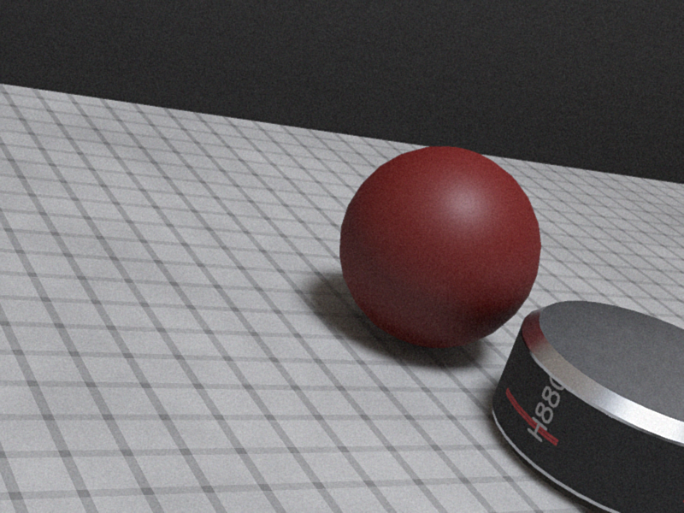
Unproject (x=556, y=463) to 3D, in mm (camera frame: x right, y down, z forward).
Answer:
(60, 58, 339)

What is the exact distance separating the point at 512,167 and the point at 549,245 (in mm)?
120

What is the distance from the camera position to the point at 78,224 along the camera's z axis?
0.415 m

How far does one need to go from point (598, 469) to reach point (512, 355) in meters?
0.048

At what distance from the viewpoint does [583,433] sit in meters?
0.333

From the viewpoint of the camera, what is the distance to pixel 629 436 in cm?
32.7

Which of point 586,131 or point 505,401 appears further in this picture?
point 586,131

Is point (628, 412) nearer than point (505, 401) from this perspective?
Yes

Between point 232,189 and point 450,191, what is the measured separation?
5.69 inches

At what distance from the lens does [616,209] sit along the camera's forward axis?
0.651 metres

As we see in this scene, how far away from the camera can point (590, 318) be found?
379 mm

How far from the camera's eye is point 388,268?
37.5 cm

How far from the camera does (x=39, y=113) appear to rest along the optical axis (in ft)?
1.669

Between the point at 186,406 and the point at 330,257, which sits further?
the point at 330,257

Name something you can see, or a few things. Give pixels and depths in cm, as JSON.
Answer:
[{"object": "ball", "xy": [439, 247], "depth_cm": 36.9}]

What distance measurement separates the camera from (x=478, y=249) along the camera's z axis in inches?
14.57

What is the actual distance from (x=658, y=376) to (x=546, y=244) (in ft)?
0.684

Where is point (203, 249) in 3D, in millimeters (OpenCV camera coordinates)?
(-49, -3, 428)
